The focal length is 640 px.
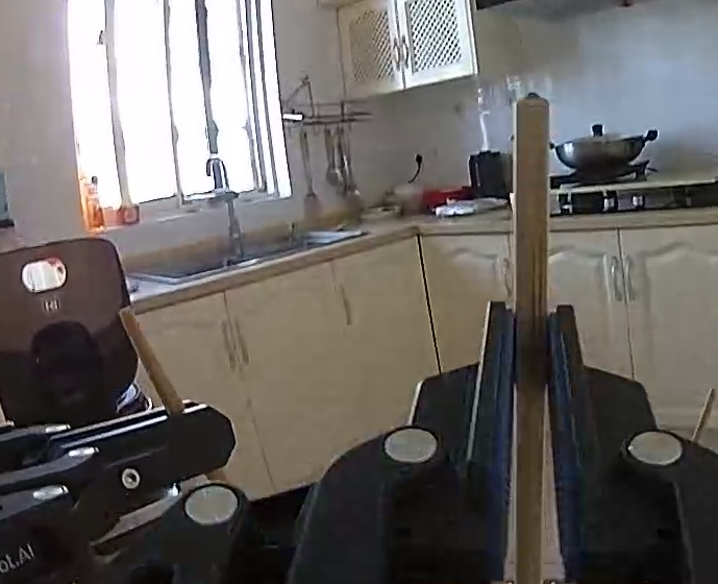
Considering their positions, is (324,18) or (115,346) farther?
(324,18)

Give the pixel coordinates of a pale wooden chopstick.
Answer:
(529,211)

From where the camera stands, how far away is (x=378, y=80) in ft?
8.493

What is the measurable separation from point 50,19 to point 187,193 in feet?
2.654

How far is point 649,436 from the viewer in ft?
0.256

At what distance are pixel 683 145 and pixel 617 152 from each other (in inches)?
10.82

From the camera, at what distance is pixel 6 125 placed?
1.771 m

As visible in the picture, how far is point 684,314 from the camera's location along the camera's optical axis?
5.423 feet

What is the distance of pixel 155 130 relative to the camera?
2.239 metres

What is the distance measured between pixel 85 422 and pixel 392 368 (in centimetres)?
142.6

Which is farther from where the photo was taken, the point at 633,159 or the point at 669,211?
the point at 633,159

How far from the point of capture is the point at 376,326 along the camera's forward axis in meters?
2.171

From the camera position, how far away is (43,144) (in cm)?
187.2

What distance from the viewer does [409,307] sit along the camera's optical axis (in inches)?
89.75

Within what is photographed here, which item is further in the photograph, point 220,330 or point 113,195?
point 113,195

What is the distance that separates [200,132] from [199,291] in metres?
0.904

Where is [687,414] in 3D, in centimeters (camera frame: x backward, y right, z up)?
(-173.5, 94.8, -40.3)

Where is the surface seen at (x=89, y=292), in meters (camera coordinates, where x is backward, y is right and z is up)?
(-0.896, -0.401, -0.017)
